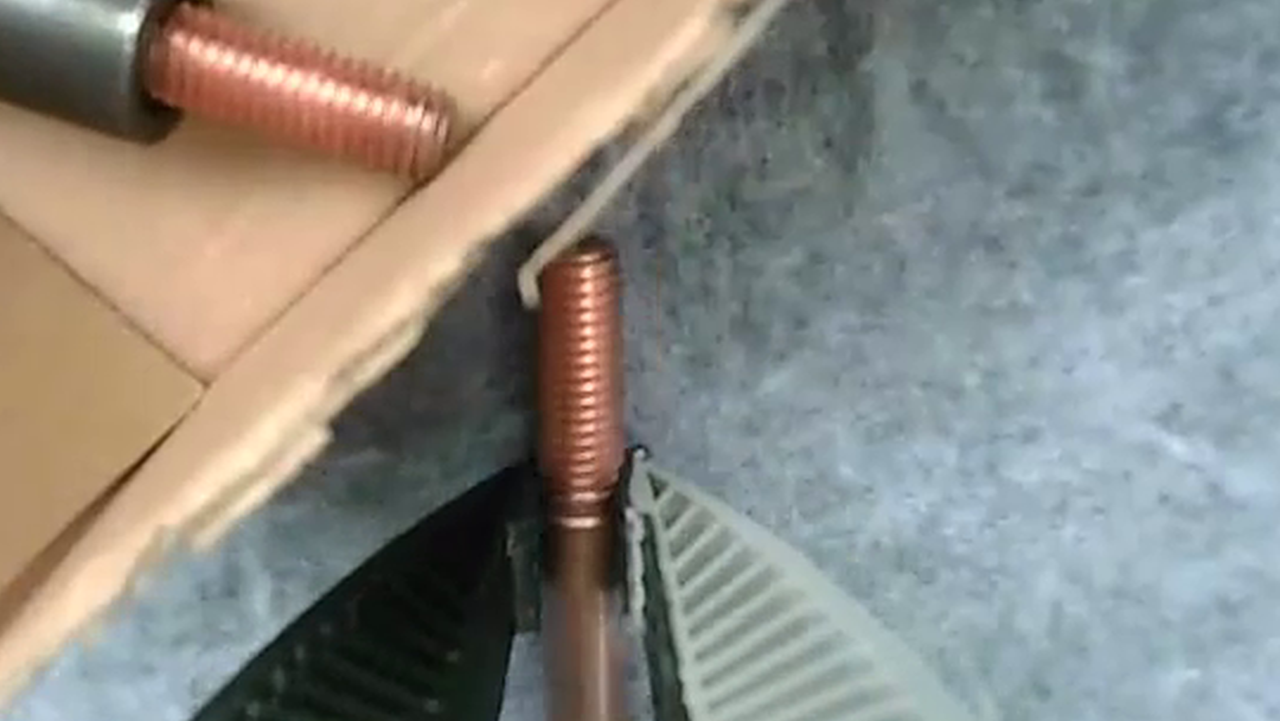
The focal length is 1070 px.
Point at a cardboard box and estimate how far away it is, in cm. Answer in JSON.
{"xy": [114, 335], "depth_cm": 11.3}
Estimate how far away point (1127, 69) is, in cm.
10.8
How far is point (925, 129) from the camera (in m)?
0.11
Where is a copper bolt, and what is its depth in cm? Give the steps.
Location: (304, 96)
Opposite edges: (152, 44), (449, 143)
Apparent size = √((449 − 152)² + (143 − 44)²) = 313 px
Physical size ≈ 2.7 cm
Depth = focal length × physical size ÷ apparent size = 1070 × 2.7 ÷ 313 = 9.2 cm
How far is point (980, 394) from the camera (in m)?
0.12
